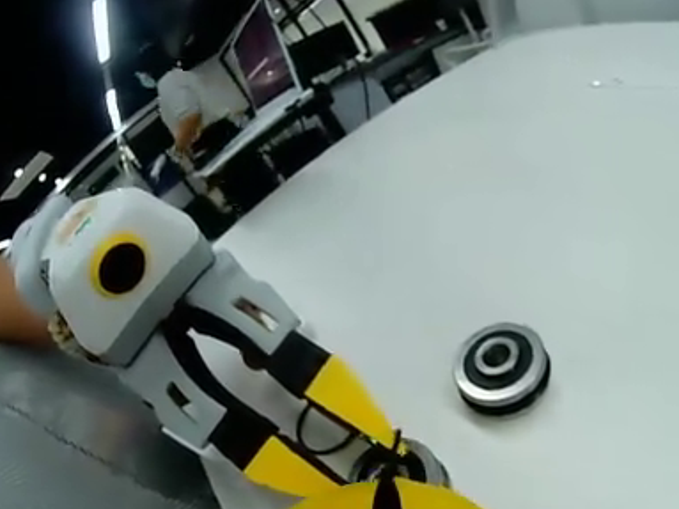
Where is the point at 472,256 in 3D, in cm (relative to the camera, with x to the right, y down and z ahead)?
(8.7, 0.0, 23.7)

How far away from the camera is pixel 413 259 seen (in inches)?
10.56

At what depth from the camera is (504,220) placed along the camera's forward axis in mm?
249

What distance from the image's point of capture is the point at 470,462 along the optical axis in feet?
0.434

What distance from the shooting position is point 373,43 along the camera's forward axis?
379.5cm

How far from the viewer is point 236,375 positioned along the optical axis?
0.901 ft

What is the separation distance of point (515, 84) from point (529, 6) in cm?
173.6

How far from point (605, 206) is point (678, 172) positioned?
7.5cm

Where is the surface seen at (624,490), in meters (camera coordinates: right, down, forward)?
(0.101, 0.083, 0.085)

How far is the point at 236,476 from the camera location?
192 millimetres

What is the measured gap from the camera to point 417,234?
293 mm

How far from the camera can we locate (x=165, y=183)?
351.3 cm

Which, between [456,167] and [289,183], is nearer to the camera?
[456,167]

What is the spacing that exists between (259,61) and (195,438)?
0.849 metres

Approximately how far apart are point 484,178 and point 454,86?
438mm

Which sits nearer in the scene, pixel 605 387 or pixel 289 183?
pixel 605 387

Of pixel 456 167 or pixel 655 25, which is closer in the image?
pixel 456 167

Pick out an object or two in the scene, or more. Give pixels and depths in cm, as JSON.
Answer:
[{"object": "wheel", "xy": [421, 465], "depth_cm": 12.3}]
